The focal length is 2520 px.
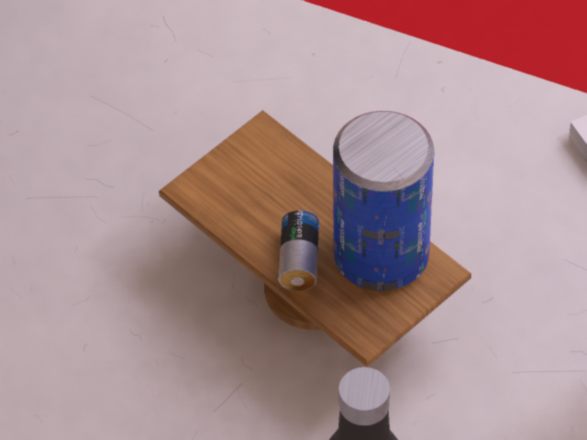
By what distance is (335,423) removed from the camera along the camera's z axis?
68.50 inches

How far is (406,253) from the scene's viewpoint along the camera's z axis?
1.684 metres

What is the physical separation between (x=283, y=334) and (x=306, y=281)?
8.7cm

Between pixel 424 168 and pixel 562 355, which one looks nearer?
pixel 424 168

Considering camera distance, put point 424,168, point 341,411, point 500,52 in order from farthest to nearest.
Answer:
point 500,52 → point 424,168 → point 341,411

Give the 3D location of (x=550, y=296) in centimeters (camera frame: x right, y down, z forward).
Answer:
(18.4, 5.5, 180.0)

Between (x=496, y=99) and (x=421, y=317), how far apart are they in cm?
26.3

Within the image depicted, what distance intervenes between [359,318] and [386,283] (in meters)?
0.030

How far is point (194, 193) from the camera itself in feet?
5.805

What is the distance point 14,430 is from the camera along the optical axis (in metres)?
1.741

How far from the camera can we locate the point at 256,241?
1.744 metres

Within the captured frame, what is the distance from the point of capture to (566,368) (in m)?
1.763

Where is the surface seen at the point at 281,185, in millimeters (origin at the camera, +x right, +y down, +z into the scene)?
(-9, -24, 1772)

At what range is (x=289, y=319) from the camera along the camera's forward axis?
5.852ft

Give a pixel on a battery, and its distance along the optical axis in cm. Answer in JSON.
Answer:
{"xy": [299, 250], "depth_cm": 170.7}

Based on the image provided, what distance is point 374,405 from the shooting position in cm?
147.6

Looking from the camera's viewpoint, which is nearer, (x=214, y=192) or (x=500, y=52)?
(x=214, y=192)

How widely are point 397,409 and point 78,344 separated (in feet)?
0.759
